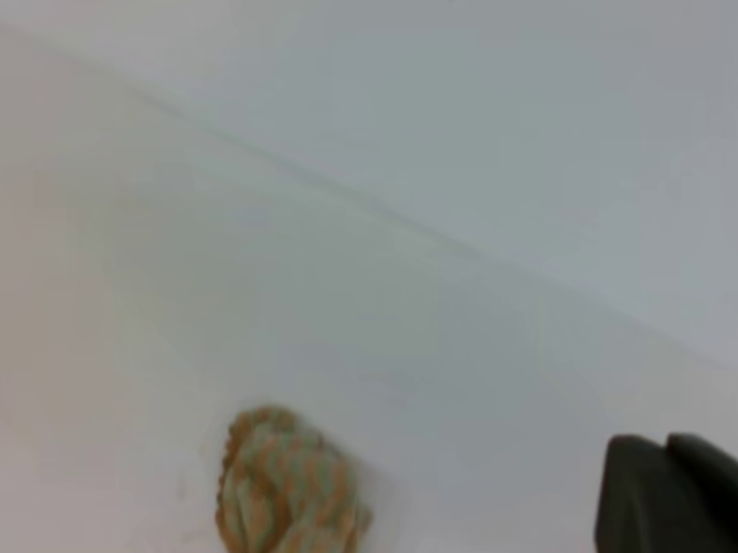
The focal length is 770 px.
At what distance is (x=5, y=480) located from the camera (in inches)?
16.49

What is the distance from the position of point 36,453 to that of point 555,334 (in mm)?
361

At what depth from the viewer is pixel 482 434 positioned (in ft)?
1.693

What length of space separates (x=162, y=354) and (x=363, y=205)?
0.188 meters

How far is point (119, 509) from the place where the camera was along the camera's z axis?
0.427 meters

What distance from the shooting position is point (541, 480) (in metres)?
0.503

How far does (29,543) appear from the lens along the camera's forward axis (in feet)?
1.326

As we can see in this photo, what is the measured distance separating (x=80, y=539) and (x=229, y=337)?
0.155 m

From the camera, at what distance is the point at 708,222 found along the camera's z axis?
20.34 inches

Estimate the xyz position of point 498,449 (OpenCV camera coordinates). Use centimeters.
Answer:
(8.5, 11.5, 51.1)

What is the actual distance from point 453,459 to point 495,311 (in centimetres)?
12.7

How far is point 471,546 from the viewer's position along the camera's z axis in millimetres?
467

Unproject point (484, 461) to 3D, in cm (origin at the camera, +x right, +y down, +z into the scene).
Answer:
(7.5, 12.1, 50.3)

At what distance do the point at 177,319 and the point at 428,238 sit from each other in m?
0.192

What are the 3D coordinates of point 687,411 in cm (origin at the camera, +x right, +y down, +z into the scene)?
(22.9, 9.7, 56.4)

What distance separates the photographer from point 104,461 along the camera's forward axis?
1.443 feet

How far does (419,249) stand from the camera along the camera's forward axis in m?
0.577

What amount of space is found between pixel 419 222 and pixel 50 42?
34.0 centimetres
